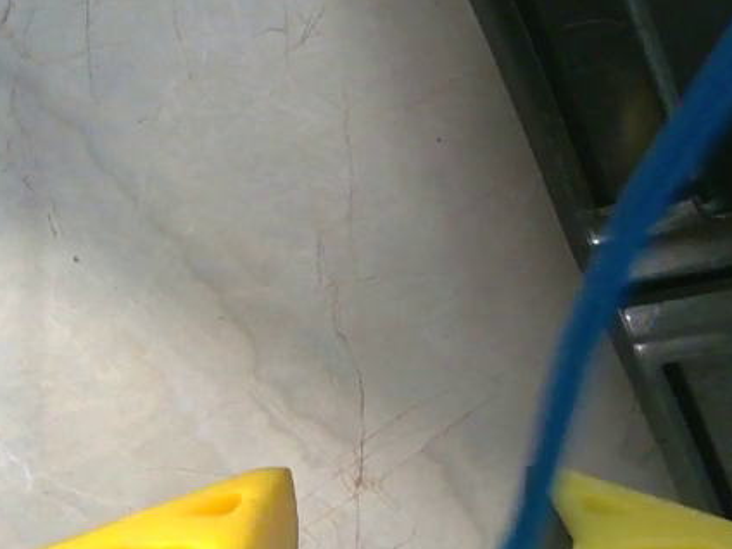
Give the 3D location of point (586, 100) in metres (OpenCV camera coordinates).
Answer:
(0.039, -0.031, 0.117)

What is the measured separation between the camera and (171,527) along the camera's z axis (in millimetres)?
76

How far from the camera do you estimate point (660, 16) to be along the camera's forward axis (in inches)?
4.36

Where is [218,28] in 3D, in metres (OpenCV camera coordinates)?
(-0.031, -0.051, 0.140)

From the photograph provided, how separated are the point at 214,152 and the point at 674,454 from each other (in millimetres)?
114

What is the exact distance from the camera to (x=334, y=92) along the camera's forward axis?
0.15 metres

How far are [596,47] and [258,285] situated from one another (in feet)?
0.27

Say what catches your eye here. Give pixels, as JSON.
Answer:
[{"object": "blue cable", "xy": [667, 161]}]

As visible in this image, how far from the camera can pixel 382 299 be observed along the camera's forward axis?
15.4 cm

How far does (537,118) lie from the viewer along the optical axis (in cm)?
12.2

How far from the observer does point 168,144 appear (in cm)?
14.2

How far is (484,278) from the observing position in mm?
157

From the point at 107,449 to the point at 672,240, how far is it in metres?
0.12

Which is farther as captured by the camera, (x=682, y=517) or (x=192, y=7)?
(x=192, y=7)

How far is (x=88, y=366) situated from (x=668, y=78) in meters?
0.12

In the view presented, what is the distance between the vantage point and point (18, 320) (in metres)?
0.14

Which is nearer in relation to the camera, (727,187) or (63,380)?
(727,187)

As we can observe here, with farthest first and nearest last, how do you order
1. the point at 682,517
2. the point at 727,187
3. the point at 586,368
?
the point at 586,368
the point at 727,187
the point at 682,517
